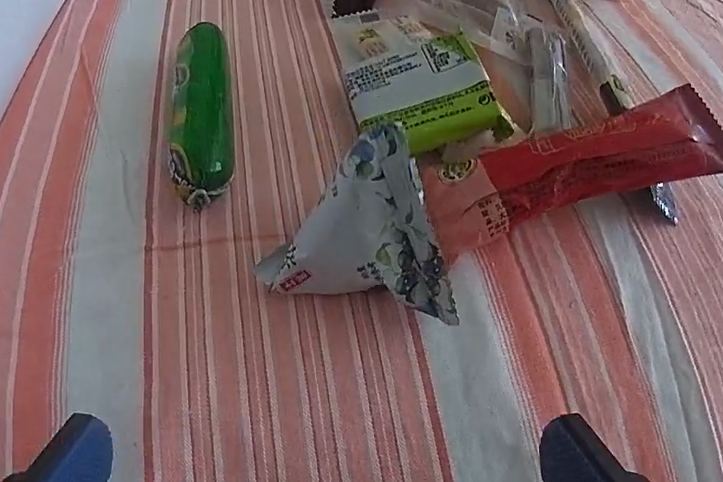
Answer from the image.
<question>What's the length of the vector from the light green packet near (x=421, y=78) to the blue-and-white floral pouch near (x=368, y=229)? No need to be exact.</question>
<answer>8 centimeters</answer>
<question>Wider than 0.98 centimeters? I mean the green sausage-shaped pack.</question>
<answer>Yes</answer>
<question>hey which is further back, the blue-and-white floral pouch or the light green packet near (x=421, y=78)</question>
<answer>The light green packet</answer>
